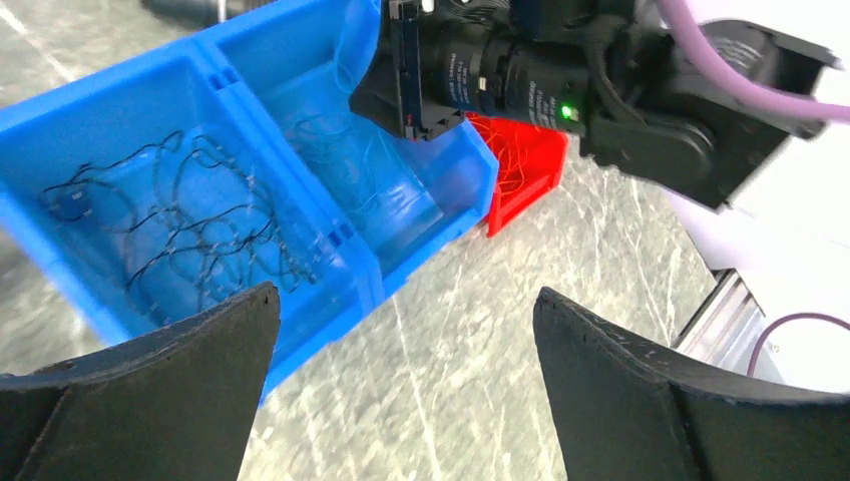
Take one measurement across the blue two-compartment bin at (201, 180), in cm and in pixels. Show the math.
True size ≈ 24.2 cm
Opposite edges: (144, 55), (353, 325)
Size in pixels = √((353 - 144)² + (325 - 55)²) = 341 px
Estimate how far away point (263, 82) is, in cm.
39.3
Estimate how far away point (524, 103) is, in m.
0.25
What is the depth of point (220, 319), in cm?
10.6
